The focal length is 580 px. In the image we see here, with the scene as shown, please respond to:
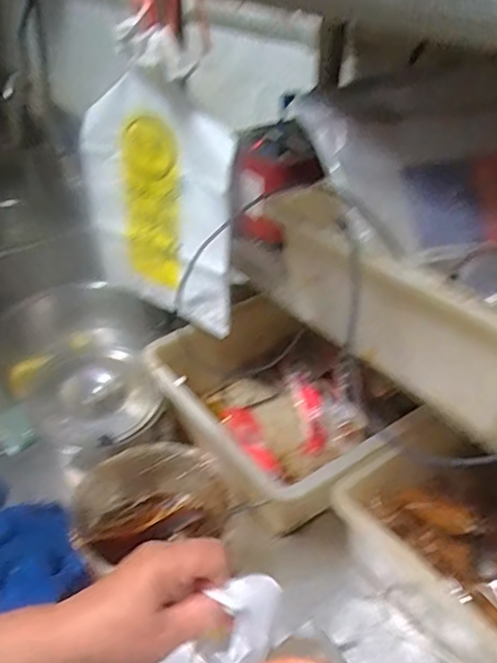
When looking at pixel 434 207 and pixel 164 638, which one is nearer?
pixel 164 638

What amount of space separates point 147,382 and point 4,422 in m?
0.23

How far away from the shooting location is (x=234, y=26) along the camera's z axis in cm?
100.1

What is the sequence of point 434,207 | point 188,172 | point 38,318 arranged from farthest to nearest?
point 38,318 → point 188,172 → point 434,207

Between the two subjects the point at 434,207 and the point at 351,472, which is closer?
the point at 434,207

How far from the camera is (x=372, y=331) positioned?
1.535 ft

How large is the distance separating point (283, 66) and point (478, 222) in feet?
2.35

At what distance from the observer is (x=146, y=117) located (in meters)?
0.67

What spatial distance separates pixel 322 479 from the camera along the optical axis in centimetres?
62.2

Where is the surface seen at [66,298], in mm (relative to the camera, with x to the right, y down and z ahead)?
(-449, -81, 1403)

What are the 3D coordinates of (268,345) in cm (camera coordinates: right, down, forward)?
(3.1, 2.3, 92.5)

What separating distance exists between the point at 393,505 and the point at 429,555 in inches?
2.45

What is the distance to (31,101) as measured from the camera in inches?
67.60

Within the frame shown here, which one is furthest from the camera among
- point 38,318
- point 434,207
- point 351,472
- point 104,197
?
point 38,318

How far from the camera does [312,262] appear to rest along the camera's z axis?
495mm

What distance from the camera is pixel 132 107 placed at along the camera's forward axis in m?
0.69

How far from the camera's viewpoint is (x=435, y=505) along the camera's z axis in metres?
0.65

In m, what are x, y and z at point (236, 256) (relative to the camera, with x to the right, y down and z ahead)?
(-0.014, -0.090, 0.691)

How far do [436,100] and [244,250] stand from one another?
252 mm

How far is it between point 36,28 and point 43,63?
0.15 m

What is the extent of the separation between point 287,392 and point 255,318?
0.13 meters

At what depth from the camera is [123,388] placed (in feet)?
2.45

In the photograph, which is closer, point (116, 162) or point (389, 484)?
point (389, 484)
